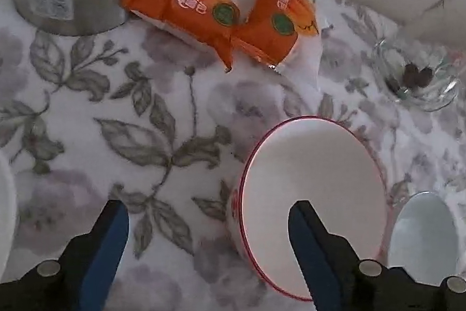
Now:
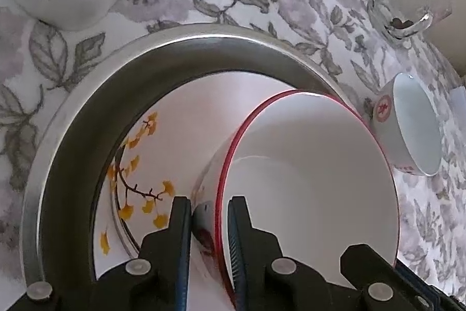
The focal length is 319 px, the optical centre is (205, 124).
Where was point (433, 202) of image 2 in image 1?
hidden
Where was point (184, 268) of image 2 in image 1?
on the gripper
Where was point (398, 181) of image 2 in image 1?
hidden
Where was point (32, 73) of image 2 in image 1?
out of view
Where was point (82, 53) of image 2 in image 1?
hidden
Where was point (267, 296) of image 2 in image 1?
on the gripper
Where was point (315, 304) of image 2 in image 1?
on the gripper
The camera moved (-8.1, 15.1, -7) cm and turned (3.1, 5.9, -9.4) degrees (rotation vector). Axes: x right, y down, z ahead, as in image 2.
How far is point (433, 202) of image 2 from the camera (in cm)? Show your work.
In image 1: hidden, so can't triangulate
Estimated depth ≈ 34.6 cm
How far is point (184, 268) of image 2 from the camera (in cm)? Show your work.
In image 1: it moves with the camera, so can't triangulate
Estimated depth ≈ 8.3 cm
